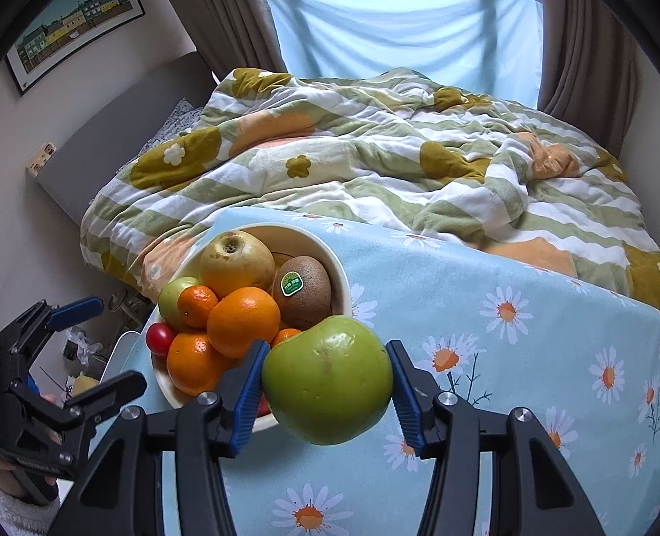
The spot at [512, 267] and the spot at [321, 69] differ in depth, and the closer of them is the spot at [512, 267].
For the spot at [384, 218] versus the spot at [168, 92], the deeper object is the spot at [168, 92].
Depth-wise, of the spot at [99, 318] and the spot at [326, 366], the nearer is the spot at [326, 366].
